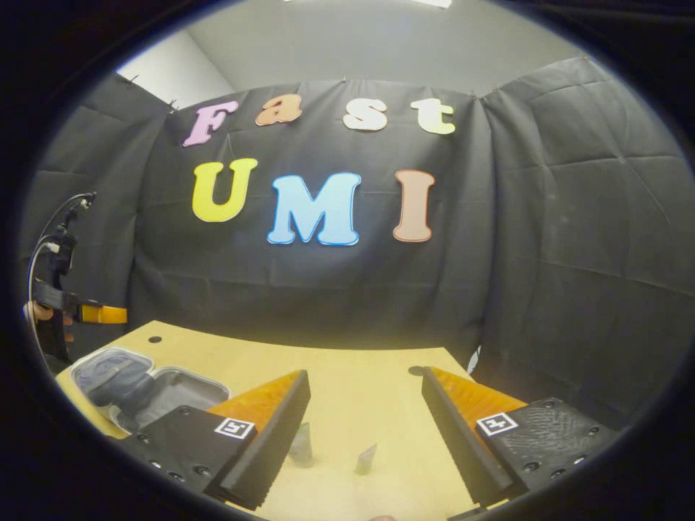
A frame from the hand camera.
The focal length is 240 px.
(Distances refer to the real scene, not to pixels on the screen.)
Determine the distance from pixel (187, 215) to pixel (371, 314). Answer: About 35.3 inches apart.
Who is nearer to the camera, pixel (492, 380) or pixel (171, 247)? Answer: Should be pixel (492, 380).
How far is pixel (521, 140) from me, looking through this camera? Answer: Its depth is about 25.8 inches.
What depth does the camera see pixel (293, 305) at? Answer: Roughly 33.3 inches from the viewpoint.
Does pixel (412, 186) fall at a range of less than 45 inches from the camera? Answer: yes
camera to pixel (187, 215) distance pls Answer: Estimated at 33.2 inches.
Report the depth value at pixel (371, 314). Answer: Approximately 33.7 inches.
